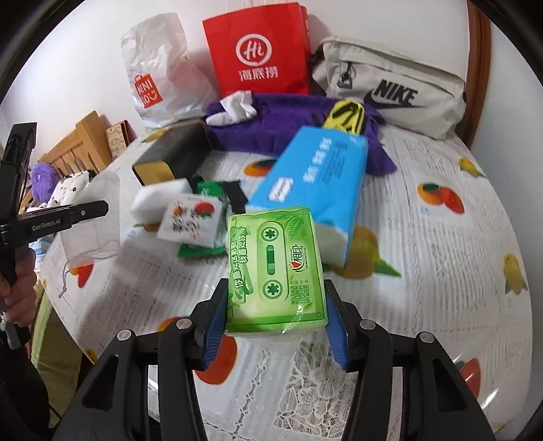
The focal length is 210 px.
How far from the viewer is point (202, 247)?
20.8 centimetres

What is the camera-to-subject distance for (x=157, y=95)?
0.381 meters

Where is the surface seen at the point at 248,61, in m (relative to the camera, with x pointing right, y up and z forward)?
(-0.063, 0.396, 0.369)

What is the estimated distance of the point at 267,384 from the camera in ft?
0.428

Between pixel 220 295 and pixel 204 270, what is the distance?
112 mm

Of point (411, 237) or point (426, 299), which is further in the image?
point (411, 237)

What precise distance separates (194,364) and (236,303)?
0.146ft

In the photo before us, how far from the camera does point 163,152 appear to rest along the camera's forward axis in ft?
0.812

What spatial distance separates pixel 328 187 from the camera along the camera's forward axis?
0.169 metres

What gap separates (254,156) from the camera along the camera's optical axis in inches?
12.38

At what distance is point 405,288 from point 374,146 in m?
0.190

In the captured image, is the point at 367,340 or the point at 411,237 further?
the point at 411,237

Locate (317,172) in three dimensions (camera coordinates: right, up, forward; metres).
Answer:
(0.038, 0.053, 0.181)

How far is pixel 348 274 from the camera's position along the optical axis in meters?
0.181

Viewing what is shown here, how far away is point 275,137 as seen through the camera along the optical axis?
0.930 feet

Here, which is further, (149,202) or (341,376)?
(149,202)

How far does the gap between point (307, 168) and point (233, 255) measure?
0.112m

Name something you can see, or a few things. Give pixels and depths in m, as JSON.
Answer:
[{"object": "blue rectangular tissue pack", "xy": [315, 176], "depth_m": 0.177}, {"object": "glossy green tissue packet", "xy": [275, 267], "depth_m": 0.112}]
